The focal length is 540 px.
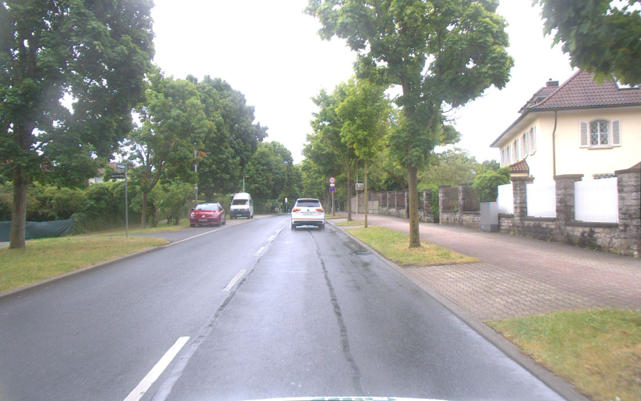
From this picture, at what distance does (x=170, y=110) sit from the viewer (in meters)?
33.6

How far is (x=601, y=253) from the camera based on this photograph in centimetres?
1232

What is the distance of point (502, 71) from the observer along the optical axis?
1319 centimetres

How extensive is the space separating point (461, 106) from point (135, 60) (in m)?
10.0

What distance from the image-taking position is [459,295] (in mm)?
8059

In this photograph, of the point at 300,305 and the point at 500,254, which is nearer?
the point at 300,305

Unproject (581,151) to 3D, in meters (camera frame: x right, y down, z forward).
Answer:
(15.41, -2.60, 32.43)

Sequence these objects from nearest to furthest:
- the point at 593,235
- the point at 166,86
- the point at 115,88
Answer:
the point at 593,235
the point at 115,88
the point at 166,86

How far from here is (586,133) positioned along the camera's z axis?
106 feet

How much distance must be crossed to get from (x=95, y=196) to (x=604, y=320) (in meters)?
33.8

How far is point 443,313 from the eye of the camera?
7.08m

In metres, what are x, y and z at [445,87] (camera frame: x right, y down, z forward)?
(3.18, -2.77, 14.29)

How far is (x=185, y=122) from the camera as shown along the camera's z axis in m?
31.2

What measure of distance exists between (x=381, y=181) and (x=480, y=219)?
33.4 metres

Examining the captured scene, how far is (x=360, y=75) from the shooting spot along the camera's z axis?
16077mm

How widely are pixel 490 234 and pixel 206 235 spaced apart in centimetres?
1115

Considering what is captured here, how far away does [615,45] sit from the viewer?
14.7 ft

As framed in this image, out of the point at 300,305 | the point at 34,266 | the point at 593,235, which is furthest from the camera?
the point at 593,235

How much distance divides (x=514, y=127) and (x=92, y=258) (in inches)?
1331

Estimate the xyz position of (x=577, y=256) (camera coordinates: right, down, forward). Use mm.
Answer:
(5564, 1252, 11937)

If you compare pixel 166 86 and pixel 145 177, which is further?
pixel 166 86

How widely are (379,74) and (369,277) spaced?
288 inches
